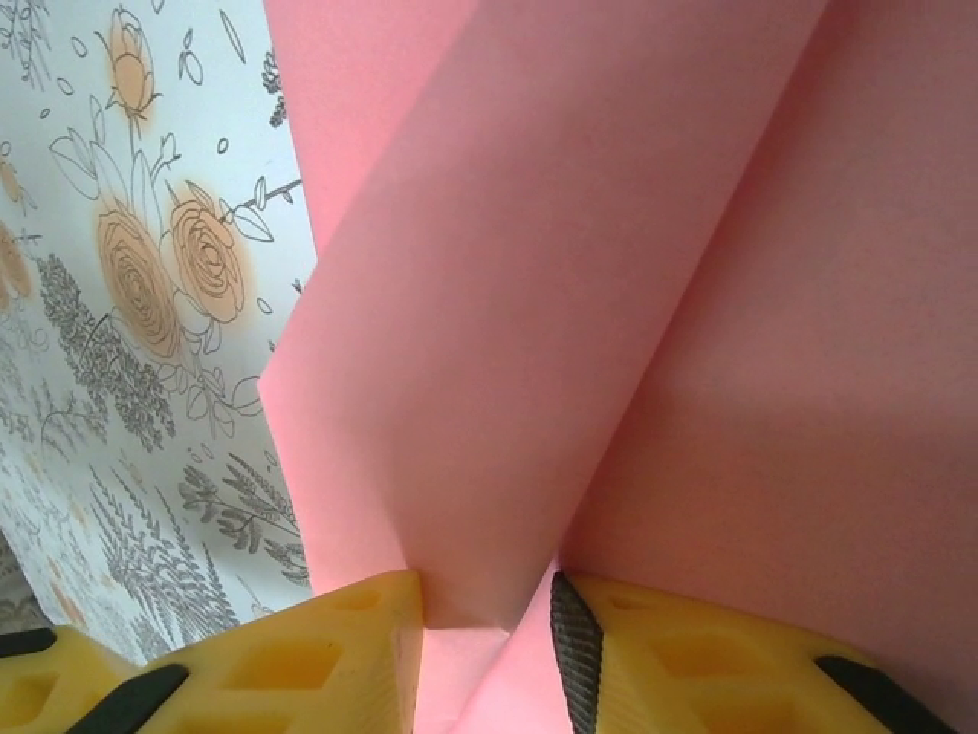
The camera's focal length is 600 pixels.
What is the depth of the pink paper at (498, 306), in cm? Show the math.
Real size ≈ 4.2 cm
Endpoints: (338, 227), (639, 376)
Size in pixels = √((639 − 338)² + (376 − 227)²) = 336 px
Depth = focal length × real size ÷ size in pixels = 600 × 4.2 ÷ 336 = 7.5 cm
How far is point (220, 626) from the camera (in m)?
0.214
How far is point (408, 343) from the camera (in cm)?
7.8
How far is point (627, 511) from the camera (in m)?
0.079
